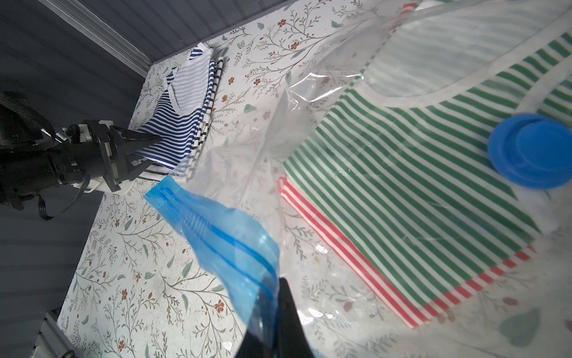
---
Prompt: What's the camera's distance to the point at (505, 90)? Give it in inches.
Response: 6.4 inches

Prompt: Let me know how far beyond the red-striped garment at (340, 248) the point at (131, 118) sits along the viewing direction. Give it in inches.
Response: 17.6 inches

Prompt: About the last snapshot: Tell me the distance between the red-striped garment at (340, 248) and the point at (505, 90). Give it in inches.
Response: 7.4 inches

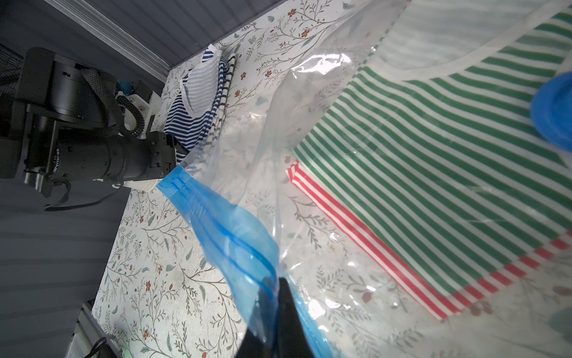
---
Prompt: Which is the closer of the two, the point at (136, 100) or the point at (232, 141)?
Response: the point at (136, 100)

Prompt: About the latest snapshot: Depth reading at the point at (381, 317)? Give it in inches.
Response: 7.4 inches

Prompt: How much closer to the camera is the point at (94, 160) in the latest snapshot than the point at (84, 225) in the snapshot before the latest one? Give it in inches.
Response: 13.2 inches

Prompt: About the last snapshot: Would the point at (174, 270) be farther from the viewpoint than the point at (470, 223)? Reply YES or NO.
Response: YES

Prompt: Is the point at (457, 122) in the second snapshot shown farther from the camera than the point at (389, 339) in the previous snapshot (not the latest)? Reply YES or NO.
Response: NO

